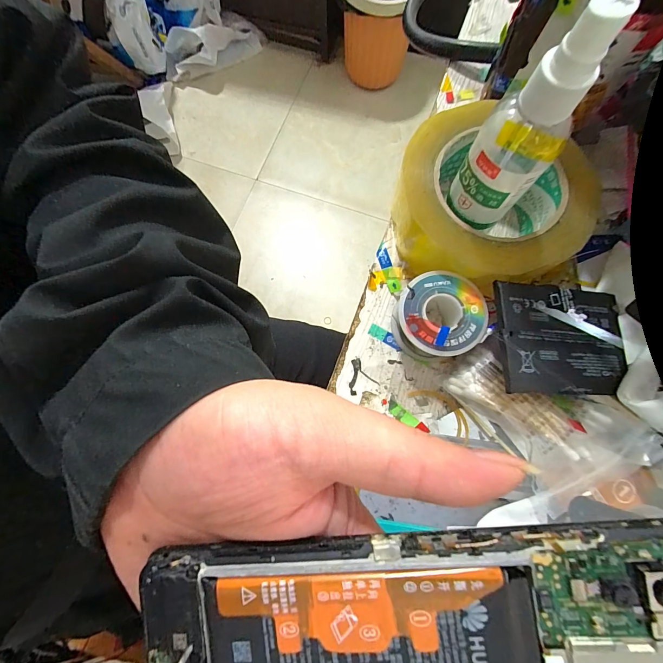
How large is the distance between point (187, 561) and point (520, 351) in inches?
7.17

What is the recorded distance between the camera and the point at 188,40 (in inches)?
43.32

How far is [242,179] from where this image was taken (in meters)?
1.12

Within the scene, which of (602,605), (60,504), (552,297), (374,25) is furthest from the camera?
(374,25)

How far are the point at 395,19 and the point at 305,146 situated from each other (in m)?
0.47

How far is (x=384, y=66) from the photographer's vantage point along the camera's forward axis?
1.18m

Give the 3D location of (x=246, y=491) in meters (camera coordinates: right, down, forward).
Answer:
(-0.022, 0.042, 0.084)

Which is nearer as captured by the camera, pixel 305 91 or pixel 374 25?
pixel 374 25

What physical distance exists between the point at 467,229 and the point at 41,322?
8.16 inches

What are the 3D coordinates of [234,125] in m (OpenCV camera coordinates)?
(-0.367, -0.781, 1.203)

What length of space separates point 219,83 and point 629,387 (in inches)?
63.23

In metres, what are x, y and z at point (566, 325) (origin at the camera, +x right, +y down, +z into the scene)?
(0.141, -0.004, 0.190)

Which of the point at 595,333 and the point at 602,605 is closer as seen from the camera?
the point at 602,605

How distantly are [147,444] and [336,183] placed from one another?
1186 millimetres

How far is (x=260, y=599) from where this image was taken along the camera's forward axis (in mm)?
89

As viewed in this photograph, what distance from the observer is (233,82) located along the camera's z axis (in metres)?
1.27

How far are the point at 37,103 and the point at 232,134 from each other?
4.172ft

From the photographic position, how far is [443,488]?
83mm

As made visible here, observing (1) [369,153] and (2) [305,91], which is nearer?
(1) [369,153]

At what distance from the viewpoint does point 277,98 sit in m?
1.23

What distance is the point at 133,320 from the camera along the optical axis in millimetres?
110

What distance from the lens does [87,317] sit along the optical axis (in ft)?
0.35

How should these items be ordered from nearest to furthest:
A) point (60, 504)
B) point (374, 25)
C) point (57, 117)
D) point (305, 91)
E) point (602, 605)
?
point (602, 605)
point (57, 117)
point (60, 504)
point (374, 25)
point (305, 91)
